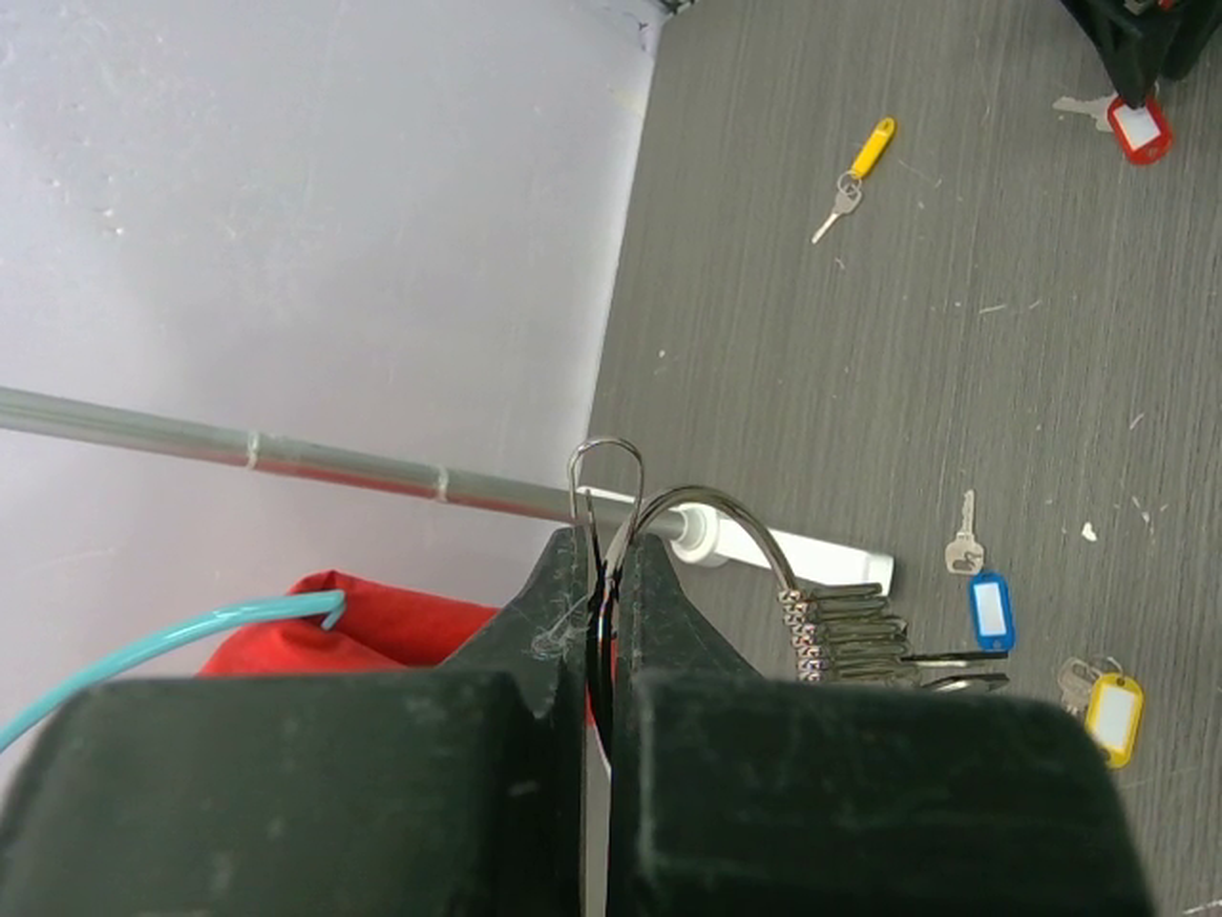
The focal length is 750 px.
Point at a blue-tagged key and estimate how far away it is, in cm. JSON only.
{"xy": [986, 591], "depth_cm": 44.1}
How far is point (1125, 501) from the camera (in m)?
0.394
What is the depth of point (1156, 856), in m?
0.359
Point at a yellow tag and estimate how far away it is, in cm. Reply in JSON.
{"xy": [1114, 715], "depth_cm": 37.6}
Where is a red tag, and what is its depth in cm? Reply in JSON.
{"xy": [1142, 132], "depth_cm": 41.6}
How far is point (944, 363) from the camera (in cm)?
49.2
